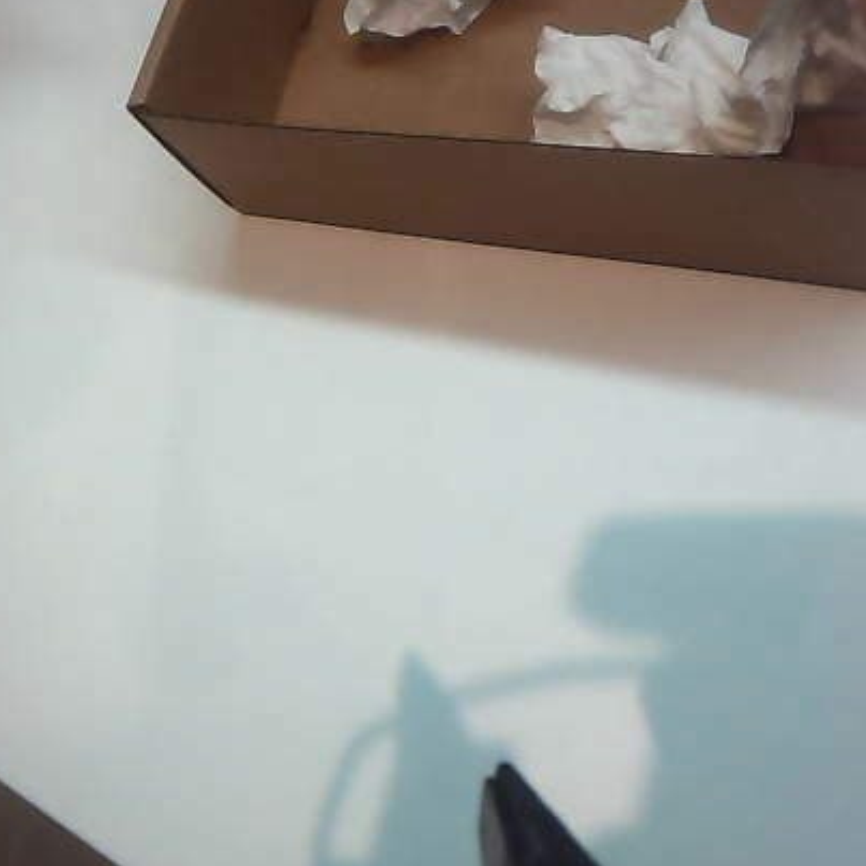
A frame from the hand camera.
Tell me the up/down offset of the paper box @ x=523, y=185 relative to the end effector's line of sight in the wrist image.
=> That's 4 mm up, gripper frame.
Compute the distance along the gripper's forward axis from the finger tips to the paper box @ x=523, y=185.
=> I'd say 177 mm.
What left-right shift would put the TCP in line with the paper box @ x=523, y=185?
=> From here, 62 mm right.
